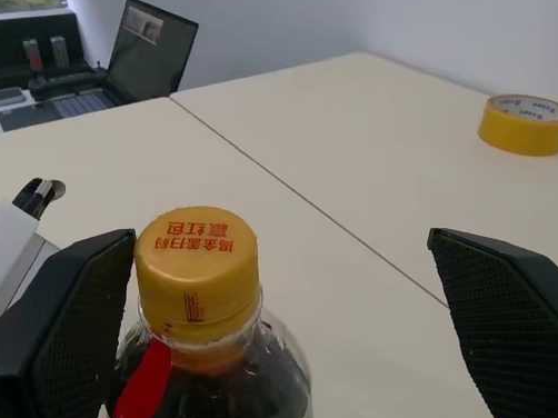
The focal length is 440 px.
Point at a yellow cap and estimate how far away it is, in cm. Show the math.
Pixel: (197, 251)
Endpoints: (192, 207), (202, 342)
Span in pixels = √((202 - 192)² + (342 - 207)²) = 135 px
Physical span ≈ 3.1 cm
Distance from the camera = focal length · physical span / span in pixels = 440 · 3.1 / 135 = 10.1 cm
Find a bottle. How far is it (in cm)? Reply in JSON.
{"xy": [210, 389], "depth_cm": 10.6}
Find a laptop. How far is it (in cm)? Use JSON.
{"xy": [156, 39], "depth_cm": 93.2}
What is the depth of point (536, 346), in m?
0.067
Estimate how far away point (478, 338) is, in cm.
8.3
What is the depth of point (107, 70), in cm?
102.3
